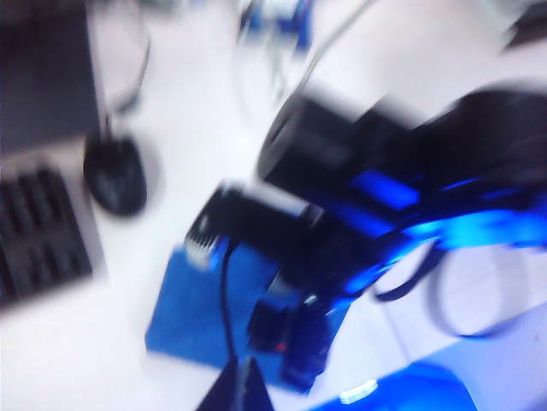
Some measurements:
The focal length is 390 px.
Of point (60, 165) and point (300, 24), point (300, 24) is higher.
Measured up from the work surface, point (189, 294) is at 0.02 m.
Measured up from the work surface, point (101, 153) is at 0.03 m.
